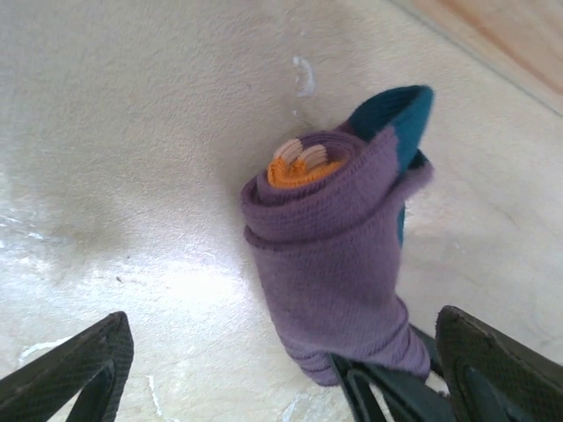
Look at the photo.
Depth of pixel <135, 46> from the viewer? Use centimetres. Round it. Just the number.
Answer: 11
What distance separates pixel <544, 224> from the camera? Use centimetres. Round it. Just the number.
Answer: 22
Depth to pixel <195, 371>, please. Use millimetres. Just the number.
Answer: 151
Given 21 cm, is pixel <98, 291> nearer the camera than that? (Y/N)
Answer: Y
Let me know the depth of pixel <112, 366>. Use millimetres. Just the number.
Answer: 83
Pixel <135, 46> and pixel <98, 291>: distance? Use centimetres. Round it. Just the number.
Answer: 9
